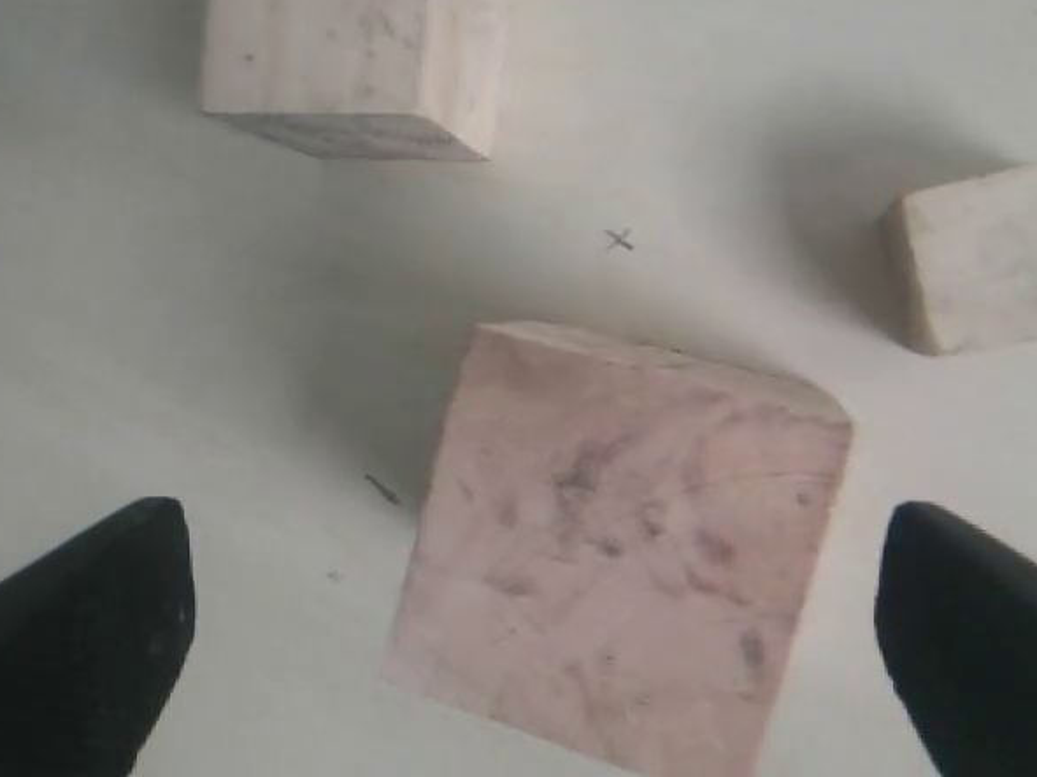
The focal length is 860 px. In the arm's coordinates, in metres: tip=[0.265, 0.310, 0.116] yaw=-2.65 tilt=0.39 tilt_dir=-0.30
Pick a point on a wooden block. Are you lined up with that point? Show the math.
Wooden block: pixel (629, 506)
Going straight down, the gripper lands at: (596, 471)
Error right in the image ≈ 0.006 m
Error up in the image ≈ -0.006 m
Image right, in the arm's axes = (cos(yaw), sin(yaw)) = (cos(-2.65), sin(-2.65)) = (-0.882, -0.472)
Image up, in the arm's axes = (-sin(yaw), cos(yaw)) = (0.472, -0.882)
Move = error right × image right + error up × image up = 0.006 × (-0.882, -0.472) + (-0.006) × (0.472, -0.882) = (-0.008, 0.002) m
Target = tip + move = (0.265, 0.310) + (-0.008, 0.002) = (0.257, 0.312) m
Length of the move = √((-0.008)² + 0.002²) = 0.008 m
Lined up (within 0.02 m)? 0.008 < 0.02, so yes
